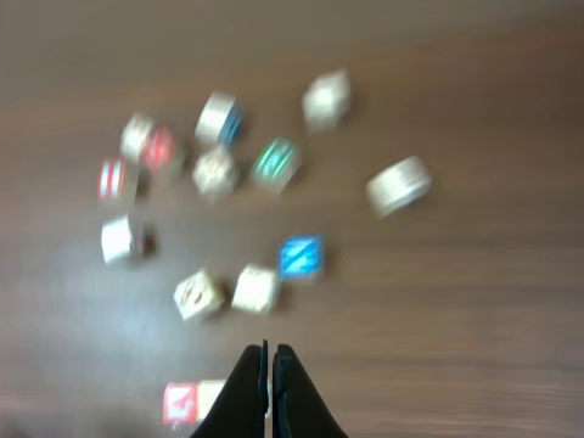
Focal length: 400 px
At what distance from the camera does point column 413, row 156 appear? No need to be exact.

That's 0.40 meters.

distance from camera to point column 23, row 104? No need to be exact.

The camera is 0.51 meters from point column 23, row 104.

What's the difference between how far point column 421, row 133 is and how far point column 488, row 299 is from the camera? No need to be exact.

Roughly 0.06 meters.

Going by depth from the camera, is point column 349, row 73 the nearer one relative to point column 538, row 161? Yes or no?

no

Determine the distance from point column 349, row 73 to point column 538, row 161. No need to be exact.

Best guess: 0.21 meters.

